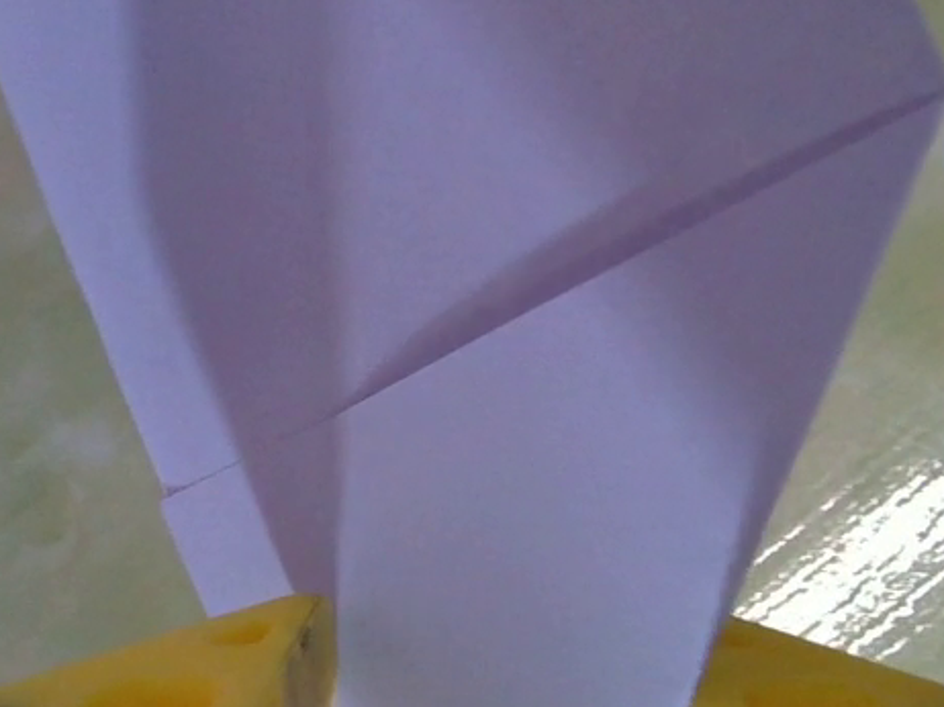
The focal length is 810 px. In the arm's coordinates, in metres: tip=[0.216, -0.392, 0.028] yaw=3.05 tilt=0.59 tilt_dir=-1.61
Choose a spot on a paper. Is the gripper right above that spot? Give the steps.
Paper: pixel (307, 182)
Where the gripper would land: (481, 562)
Error right in the picture ~ -0.022 m
Error up in the picture ~ 0.049 m
Picture right, in the arm's axes = (cos(yaw), sin(yaw)) = (cos(3.05), sin(3.05)) = (-0.996, 0.091)
Picture up, in the arm's axes = (-sin(yaw), cos(yaw)) = (-0.091, -0.996)
Move = error right * picture right + error up * picture up = -0.022 * (-0.996, 0.091) + 0.049 * (-0.091, -0.996) = (0.017, -0.051) m
Target = tip + move = (0.216, -0.392) + (0.017, -0.051) = (0.233, -0.443) m
Distance to move = sqrt(0.017**2 + (-0.051)**2) = 0.054 m
Lined up (within 0.02 m)? 0.054 >= 0.02, so no
